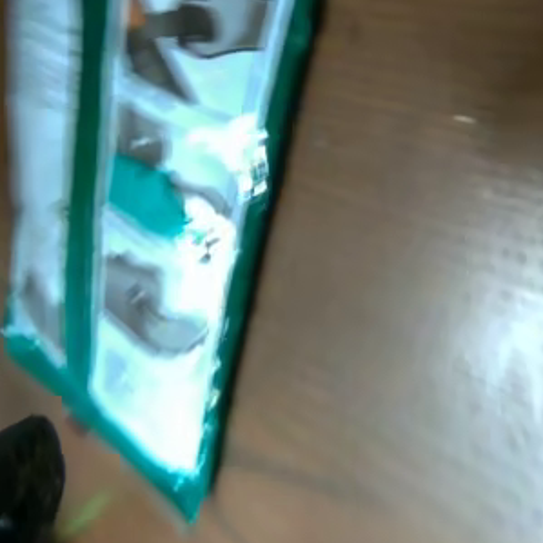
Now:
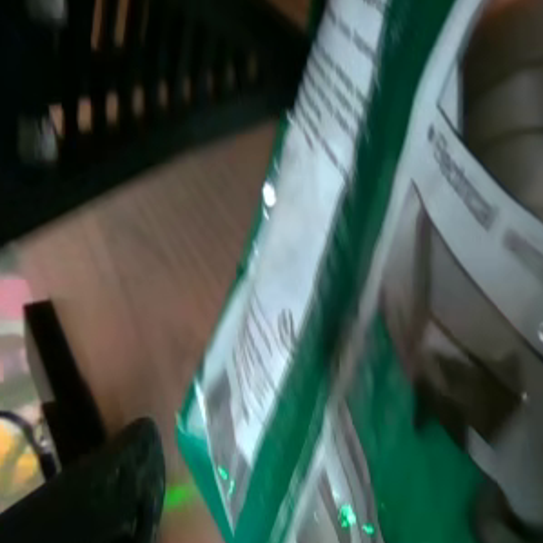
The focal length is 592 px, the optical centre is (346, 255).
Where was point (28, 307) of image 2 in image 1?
out of view
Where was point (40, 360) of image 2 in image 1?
out of view
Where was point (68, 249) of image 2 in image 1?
out of view
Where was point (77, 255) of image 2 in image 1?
out of view
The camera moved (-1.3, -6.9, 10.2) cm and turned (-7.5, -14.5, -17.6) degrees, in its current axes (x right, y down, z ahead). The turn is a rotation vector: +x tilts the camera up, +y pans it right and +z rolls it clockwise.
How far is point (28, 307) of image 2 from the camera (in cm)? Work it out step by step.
Same point in image 1: out of view, so can't triangulate
Estimated depth ≈ 48.4 cm
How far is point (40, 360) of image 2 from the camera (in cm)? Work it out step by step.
Same point in image 1: out of view, so can't triangulate
Estimated depth ≈ 43.5 cm
